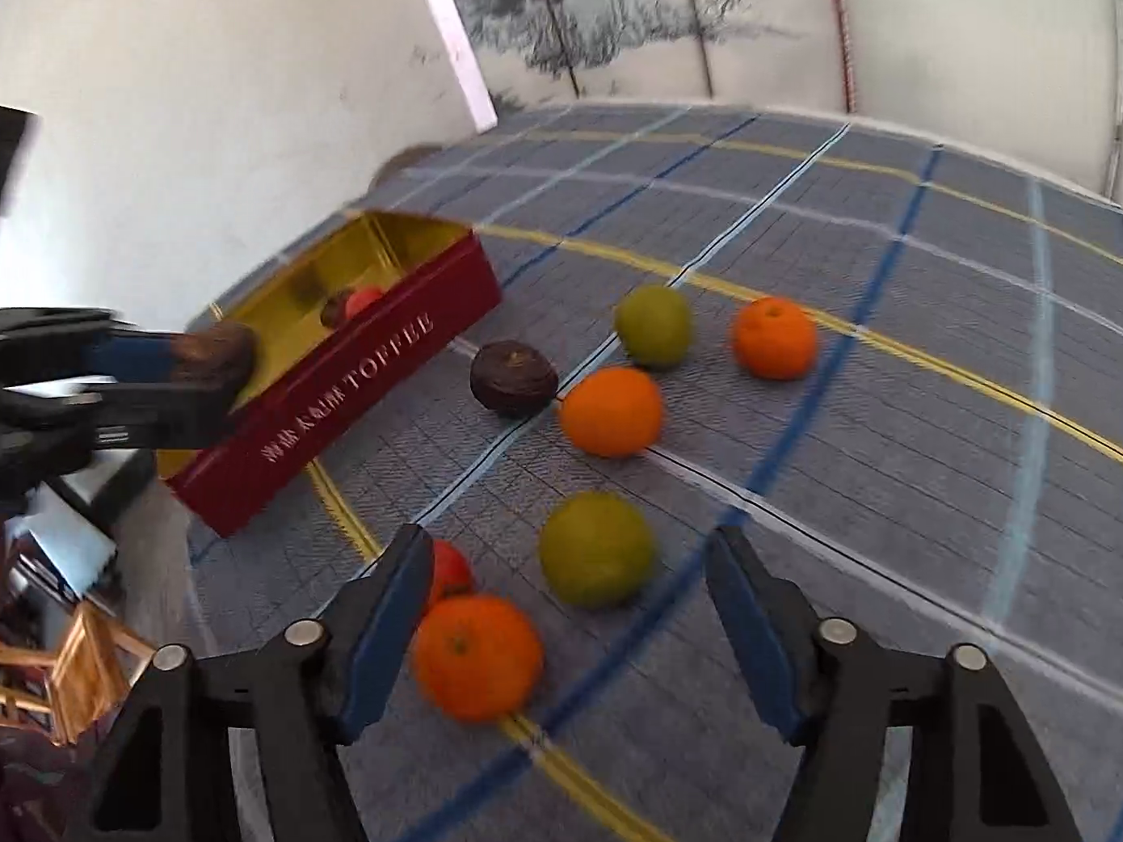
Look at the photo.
Suppose a leash fixed at the camera lets a toy go as far as the dark fruit @ (515, 381) at most. Could the toy get to the green fruit @ (595, 545)? -> yes
After mirroring the image left-to-right, which would appear higher, the dark fruit @ (515, 381) or the green fruit @ (595, 545)? -> the dark fruit
